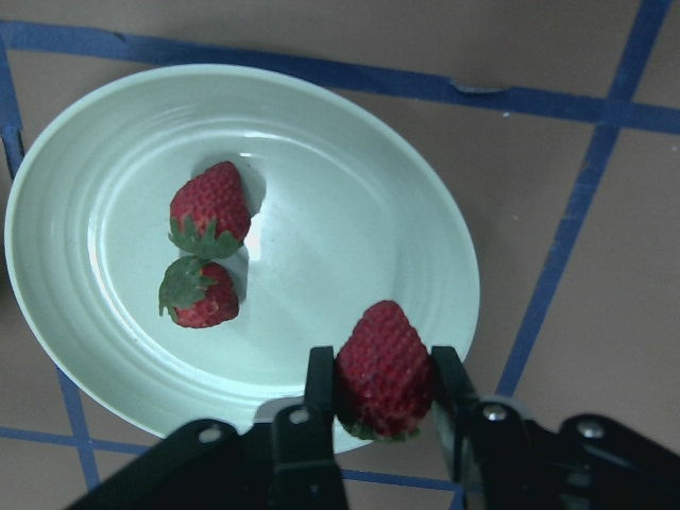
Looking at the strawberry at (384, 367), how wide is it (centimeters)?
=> 2.7 cm
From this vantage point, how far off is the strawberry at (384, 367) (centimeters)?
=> 13.2 cm
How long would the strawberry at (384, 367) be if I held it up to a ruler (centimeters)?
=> 3.9 cm
